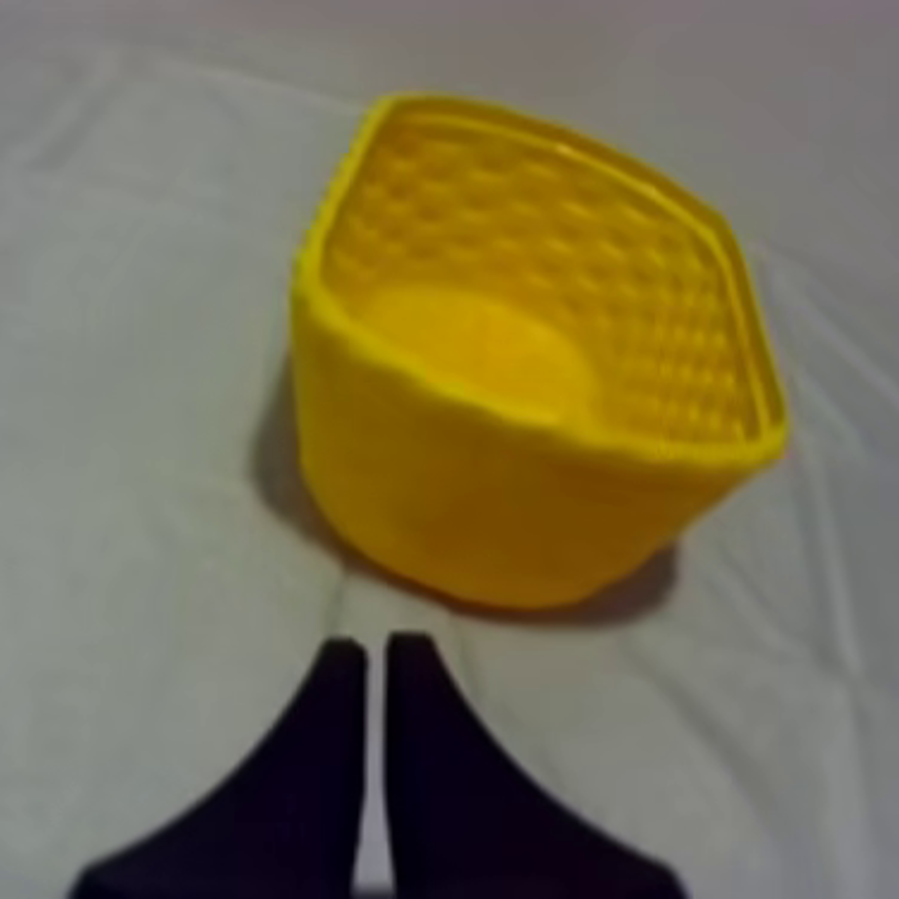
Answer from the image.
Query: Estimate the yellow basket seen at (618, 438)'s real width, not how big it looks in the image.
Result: 16.0 centimetres
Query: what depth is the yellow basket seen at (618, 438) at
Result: 27.5 centimetres
